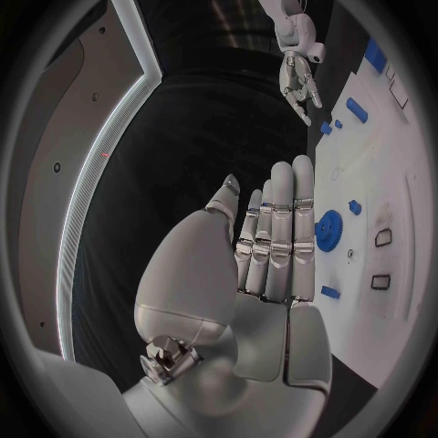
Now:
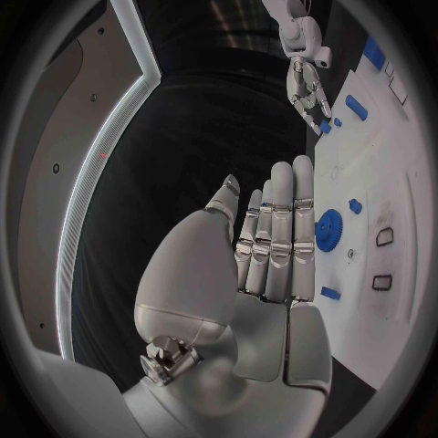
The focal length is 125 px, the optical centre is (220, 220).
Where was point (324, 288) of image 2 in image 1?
[324, 287]
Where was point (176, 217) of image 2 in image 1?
[177, 217]
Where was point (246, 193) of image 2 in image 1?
[246, 193]
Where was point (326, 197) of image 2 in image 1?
[326, 198]
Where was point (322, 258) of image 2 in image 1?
[322, 258]
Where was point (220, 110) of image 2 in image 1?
[221, 110]
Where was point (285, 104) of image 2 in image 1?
[284, 103]
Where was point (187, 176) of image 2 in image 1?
[188, 176]
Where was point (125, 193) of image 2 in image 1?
[126, 193]
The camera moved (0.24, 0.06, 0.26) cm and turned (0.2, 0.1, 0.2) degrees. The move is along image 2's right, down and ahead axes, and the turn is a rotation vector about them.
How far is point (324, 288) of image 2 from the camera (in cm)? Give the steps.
Match in image 1: (324, 287)
Lens distortion: too large to triangulate
Depth by eye ≈ 10.8 cm
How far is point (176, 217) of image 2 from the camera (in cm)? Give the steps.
Match in image 1: (177, 217)
Lens distortion: small
With the camera's turn undone = (177, 217) rotated by (-0.2, -0.1, -0.2) degrees = (177, 218)
Parallax in x = 177 - 176 = 1 px, too small to triangulate
Depth by eye ≈ 61.1 cm
